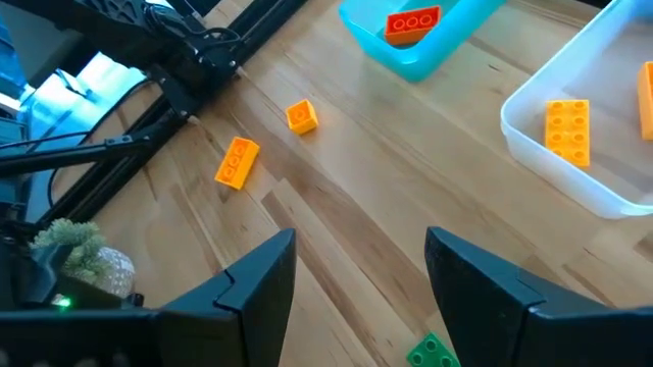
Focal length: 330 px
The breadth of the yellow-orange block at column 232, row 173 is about 3.7 centimeters.
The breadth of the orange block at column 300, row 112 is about 3.7 centimeters.
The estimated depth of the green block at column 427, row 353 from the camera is 27.2 centimeters.
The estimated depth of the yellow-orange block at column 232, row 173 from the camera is 42.8 centimeters.
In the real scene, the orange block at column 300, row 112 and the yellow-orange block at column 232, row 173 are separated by 11.8 centimeters, point to point.
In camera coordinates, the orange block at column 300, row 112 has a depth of 41.9 centimeters.
